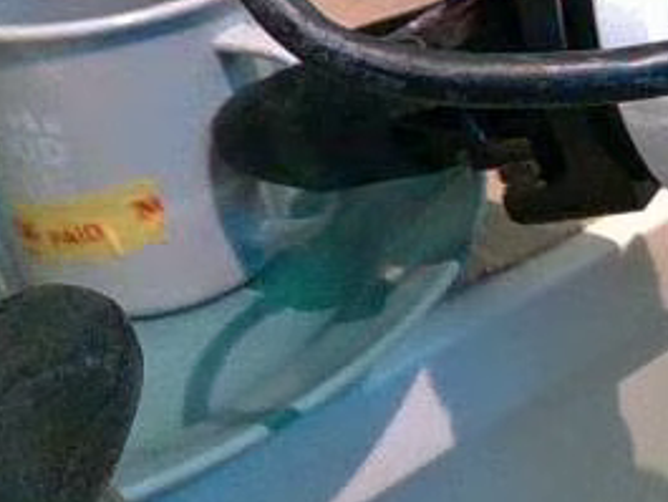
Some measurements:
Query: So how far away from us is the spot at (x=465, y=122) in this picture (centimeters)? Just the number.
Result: 18.5
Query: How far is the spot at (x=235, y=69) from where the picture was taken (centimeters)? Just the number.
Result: 23.4
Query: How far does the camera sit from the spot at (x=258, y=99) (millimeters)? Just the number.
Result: 223
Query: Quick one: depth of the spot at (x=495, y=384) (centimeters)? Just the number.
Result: 26.8
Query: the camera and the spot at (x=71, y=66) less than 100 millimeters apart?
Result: nope
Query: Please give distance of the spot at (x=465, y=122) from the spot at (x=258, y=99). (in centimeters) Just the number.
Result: 5.6
